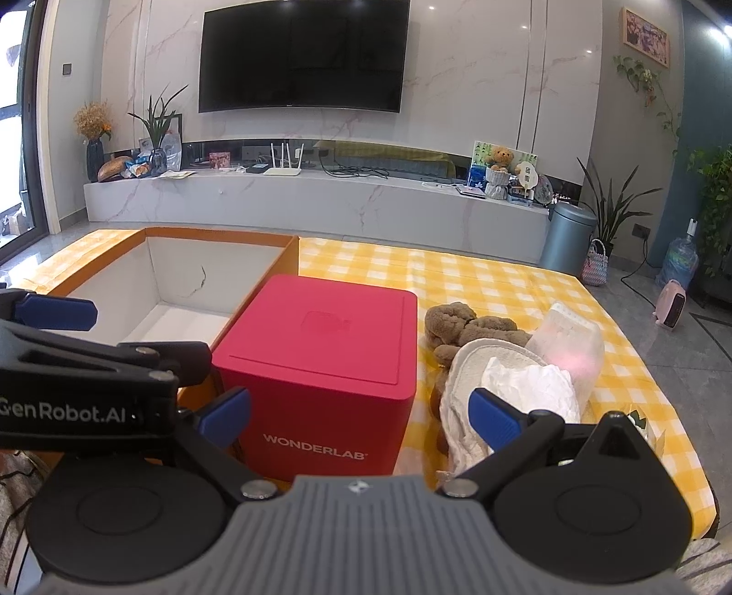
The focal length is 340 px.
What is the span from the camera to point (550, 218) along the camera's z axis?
4.931 ft

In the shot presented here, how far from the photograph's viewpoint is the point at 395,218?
5.522ft

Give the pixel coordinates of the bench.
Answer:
[527,283]

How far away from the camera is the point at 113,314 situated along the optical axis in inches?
12.48

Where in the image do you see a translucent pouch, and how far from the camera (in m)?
[573, 342], 0.288 m

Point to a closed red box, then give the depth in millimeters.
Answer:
(329, 348), 193 millimeters

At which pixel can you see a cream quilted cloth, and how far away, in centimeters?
(458,390), 24.9 centimeters

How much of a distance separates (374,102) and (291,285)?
5.343 feet

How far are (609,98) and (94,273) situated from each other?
2358 mm

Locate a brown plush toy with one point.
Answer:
[462,327]

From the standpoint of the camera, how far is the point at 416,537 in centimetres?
4.5

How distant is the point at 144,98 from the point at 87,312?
2415 millimetres

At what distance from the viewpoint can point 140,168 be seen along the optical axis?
1.716 metres

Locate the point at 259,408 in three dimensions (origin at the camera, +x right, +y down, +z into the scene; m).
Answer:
(-0.057, 0.056, 0.181)

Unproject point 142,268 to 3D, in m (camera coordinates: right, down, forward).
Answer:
(-0.272, -0.048, 0.361)

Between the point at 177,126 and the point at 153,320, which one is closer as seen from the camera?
the point at 153,320

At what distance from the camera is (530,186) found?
1.611m

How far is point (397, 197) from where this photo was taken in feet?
5.339

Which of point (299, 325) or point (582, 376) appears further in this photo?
point (582, 376)

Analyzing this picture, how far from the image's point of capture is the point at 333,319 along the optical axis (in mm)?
219

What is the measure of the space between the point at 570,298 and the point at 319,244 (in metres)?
0.460

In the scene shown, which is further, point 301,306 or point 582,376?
point 582,376
